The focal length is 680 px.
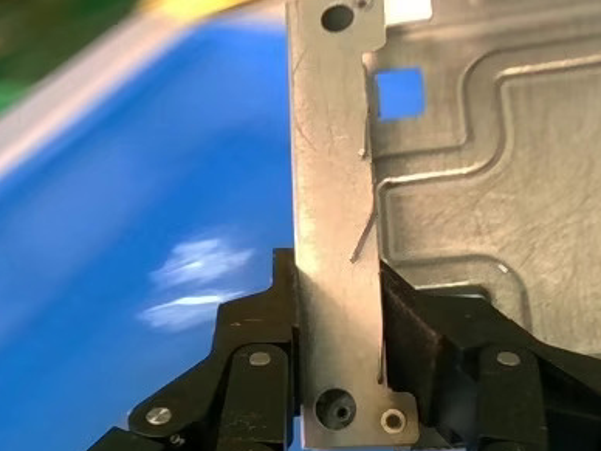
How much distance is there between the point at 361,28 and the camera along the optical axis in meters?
0.17

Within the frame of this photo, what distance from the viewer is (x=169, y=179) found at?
0.40 meters

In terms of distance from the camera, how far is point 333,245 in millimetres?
159

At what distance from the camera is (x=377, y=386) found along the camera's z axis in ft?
0.48

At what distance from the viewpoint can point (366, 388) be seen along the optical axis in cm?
14.7

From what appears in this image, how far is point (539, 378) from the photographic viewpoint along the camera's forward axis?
11.3 cm

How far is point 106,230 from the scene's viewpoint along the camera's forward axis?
1.220ft

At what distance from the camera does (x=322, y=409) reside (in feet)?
0.49
